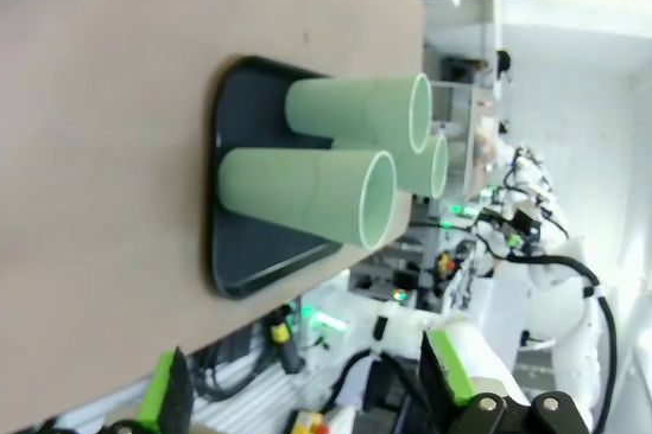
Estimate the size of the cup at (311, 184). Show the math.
Real size ≈ 17.2 cm
Edge pixels: (221, 162), (394, 204)
Size in the image = sqrt((394 - 221)^2 + (204 - 162)^2) = 178 px
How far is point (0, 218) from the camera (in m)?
0.248
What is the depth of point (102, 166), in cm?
31.7
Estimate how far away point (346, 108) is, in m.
0.467
